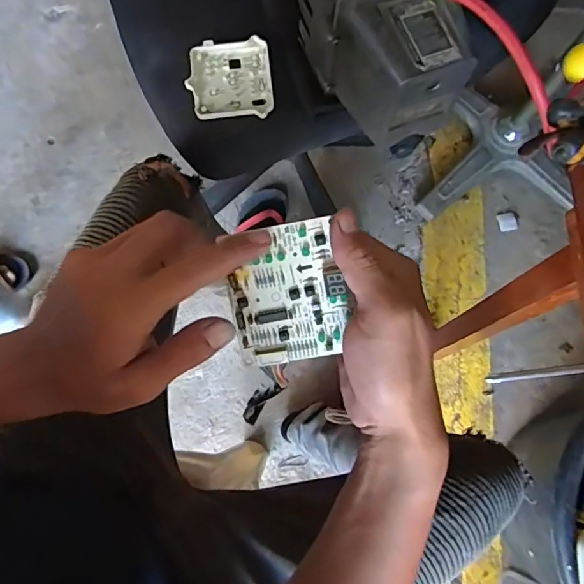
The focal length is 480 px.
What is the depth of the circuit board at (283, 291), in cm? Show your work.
Endpoints: (276, 224), (308, 359)
Physical span ~ 8.8 cm
Span in pixels = sqrt((308 - 276)**2 + (359 - 224)**2) = 139 px
Distance = focal length * physical span / span in pixels = 480 * 8.8 / 139 = 30.4 cm
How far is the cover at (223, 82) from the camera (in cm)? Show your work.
Endpoints: (184, 83), (272, 83)
Physical span ~ 11.6 cm
Span in pixels = 272 - 184 = 88 px
Distance = focal length * physical span / span in pixels = 480 * 11.6 / 88 = 63.3 cm
